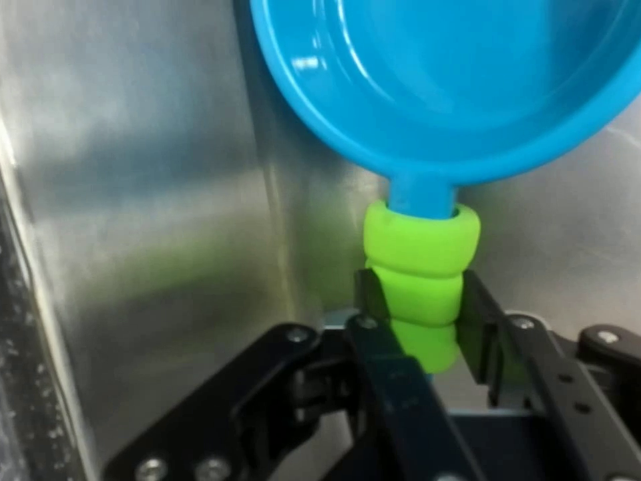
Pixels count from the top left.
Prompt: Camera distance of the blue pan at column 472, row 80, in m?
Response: 0.170 metres.

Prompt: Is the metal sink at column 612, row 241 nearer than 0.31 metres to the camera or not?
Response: Yep.

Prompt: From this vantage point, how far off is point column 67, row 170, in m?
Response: 0.122 metres.

